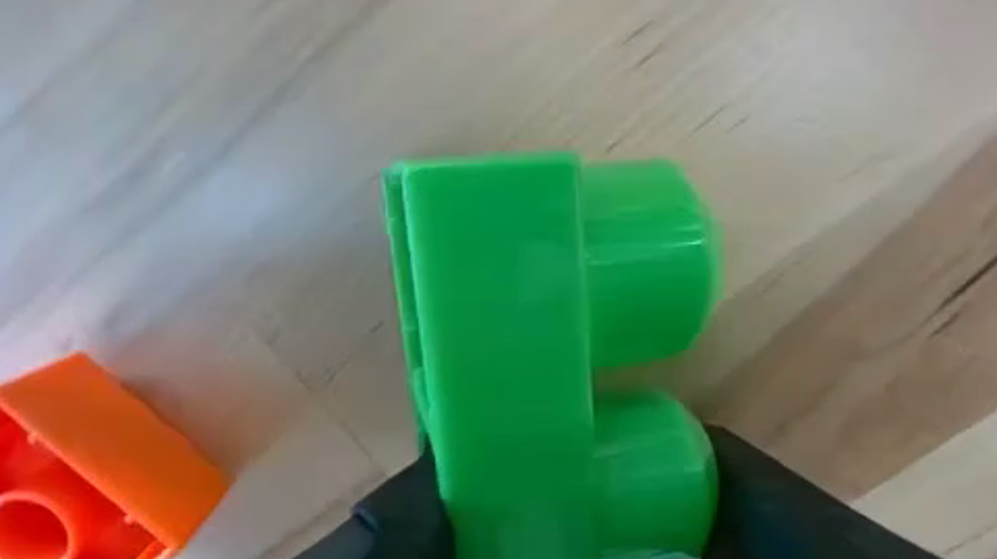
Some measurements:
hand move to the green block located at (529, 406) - 0.9 centimetres left / 2.2 centimetres up / 2.5 centimetres back.
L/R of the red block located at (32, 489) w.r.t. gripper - Left.
